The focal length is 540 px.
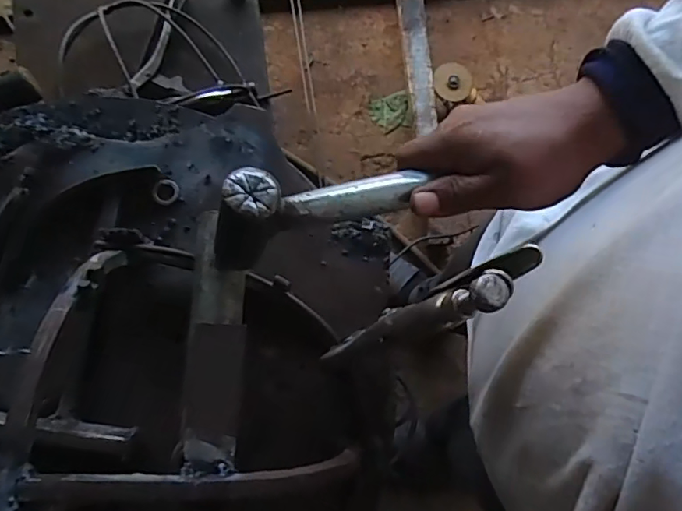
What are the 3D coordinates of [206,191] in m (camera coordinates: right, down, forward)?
(-0.097, -0.047, 0.388)

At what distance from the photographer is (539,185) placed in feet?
1.03

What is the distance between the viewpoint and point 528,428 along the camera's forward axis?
258 millimetres

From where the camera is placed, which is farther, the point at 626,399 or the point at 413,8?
the point at 413,8

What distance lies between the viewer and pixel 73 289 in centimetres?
28.5

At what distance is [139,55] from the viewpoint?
0.70 metres

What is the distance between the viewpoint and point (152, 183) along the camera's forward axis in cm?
38.5

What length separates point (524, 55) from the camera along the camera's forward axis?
132.9cm

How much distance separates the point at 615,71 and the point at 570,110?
0.03 m

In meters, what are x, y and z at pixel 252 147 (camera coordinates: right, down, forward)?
(-0.066, -0.080, 0.397)

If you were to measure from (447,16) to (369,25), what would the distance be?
7.52 inches

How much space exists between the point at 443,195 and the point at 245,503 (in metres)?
0.20

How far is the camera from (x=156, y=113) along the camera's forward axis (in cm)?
40.8

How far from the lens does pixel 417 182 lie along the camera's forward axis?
0.33 meters

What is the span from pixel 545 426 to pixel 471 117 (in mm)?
180

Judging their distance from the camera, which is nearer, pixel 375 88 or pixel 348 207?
pixel 348 207

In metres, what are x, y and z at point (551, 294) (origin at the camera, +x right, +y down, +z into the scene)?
(0.101, 0.019, 0.258)

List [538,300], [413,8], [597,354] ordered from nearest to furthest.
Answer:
[597,354] → [538,300] → [413,8]

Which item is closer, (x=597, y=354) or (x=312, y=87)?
(x=597, y=354)

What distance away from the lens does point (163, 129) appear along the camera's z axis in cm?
40.6

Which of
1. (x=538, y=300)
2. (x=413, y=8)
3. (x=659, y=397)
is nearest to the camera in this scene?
(x=659, y=397)

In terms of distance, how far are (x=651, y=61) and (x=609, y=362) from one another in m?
0.17

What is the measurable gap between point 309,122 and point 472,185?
3.280ft
